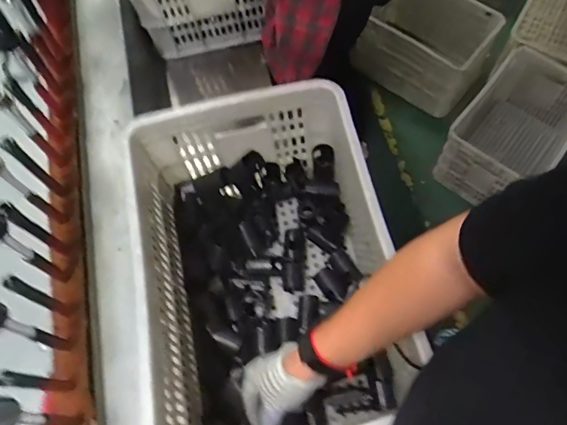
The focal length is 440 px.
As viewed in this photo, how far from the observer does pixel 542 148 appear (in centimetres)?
187.6

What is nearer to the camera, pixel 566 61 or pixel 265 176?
pixel 265 176

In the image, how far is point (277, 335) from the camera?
79.7 centimetres

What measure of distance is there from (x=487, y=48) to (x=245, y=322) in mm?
1498

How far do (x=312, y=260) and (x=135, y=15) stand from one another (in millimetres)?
717

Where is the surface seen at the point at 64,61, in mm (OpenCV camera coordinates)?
(-404, -279, 897)

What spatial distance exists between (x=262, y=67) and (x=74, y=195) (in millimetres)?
627

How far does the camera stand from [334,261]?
0.850 metres

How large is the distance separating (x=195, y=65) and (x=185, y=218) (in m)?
0.543

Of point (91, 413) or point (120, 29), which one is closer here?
point (91, 413)

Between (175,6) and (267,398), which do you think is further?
(175,6)

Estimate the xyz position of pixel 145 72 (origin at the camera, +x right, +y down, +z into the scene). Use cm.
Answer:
(-33.0, -33.7, 114.5)

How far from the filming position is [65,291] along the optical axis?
68.6 cm

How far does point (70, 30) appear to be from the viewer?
982mm

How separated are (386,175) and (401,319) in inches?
56.15

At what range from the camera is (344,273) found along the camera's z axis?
82.3 cm

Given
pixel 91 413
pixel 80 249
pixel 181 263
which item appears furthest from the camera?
pixel 181 263

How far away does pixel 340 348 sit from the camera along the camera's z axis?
504mm

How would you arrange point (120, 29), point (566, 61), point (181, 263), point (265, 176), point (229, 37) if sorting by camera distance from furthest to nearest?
point (566, 61)
point (229, 37)
point (120, 29)
point (265, 176)
point (181, 263)

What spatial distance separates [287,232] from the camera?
2.908 feet

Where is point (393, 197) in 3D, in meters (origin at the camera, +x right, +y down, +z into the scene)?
(0.459, -0.063, 1.804)

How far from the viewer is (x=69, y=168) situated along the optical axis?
783mm

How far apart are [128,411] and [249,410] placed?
18.5 centimetres
